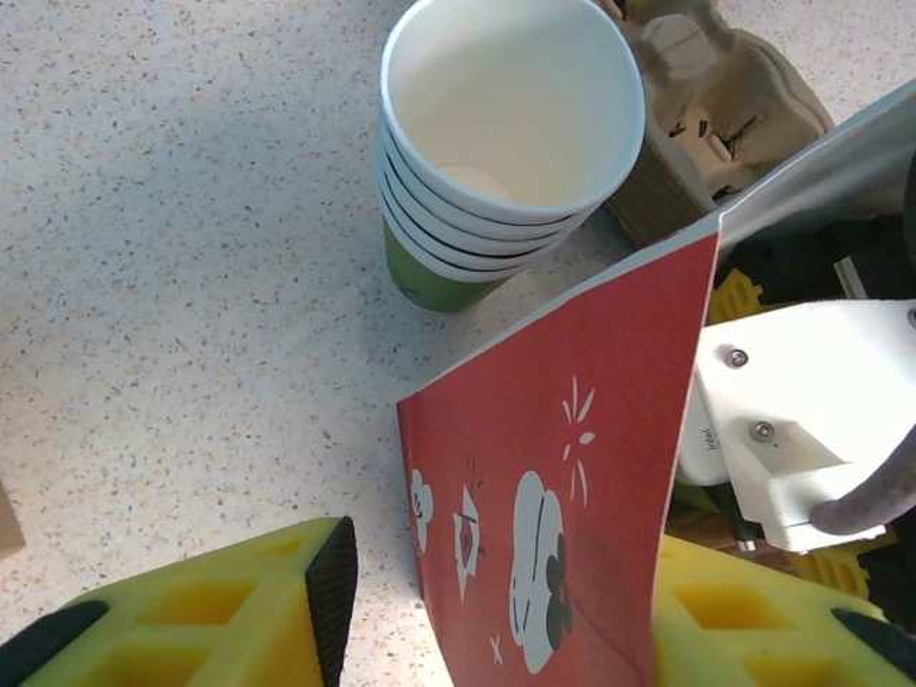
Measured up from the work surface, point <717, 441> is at 19.1 cm.
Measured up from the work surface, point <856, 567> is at 17.3 cm.
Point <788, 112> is 9.4 cm above the work surface.
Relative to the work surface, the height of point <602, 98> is 15.9 cm.
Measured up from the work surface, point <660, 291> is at 27.3 cm.
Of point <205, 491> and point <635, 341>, point <205, 491> is lower.
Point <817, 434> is 20.1 cm above the work surface.
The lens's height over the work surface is 32.3 cm.
